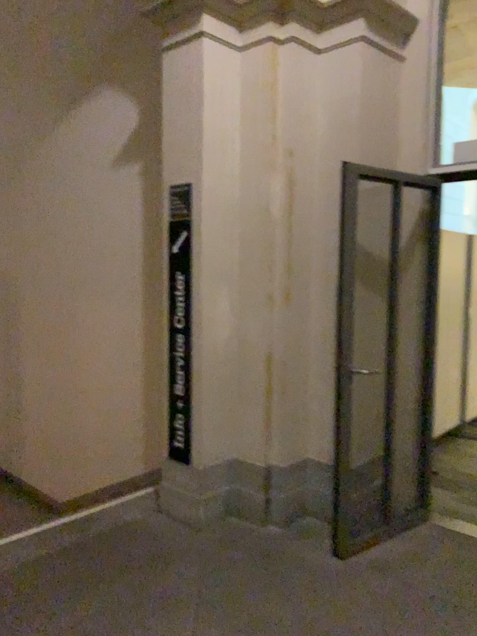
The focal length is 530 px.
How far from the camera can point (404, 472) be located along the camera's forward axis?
345 centimetres

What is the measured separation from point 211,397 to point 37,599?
1385mm

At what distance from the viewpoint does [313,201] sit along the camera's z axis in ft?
10.5

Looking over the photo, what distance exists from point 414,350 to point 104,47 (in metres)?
3.27

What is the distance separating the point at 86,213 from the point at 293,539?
3056mm

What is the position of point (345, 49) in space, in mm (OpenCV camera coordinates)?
(620, -1562, 3129)

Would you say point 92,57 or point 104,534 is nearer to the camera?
point 104,534

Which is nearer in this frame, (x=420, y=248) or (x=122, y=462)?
(x=420, y=248)

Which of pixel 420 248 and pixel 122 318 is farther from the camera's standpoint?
pixel 122 318

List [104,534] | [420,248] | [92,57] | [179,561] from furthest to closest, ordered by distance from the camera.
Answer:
1. [92,57]
2. [420,248]
3. [104,534]
4. [179,561]

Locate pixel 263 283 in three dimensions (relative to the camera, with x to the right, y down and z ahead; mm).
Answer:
(144, -199, 3232)

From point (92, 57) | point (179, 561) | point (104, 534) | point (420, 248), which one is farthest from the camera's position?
point (92, 57)

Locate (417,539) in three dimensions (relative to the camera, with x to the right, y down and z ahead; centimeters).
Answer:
(104, 131, 312)

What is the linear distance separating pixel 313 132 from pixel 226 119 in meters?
0.52

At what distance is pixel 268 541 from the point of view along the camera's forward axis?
308cm

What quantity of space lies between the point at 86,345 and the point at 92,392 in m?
0.41

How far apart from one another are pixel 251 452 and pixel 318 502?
0.54 m

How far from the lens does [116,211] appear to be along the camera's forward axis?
430 centimetres

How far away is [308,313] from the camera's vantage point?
3281 mm

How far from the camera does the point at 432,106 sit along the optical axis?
330cm

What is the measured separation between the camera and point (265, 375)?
3258 millimetres

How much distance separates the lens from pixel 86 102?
448 cm

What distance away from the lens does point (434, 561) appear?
9.52 ft
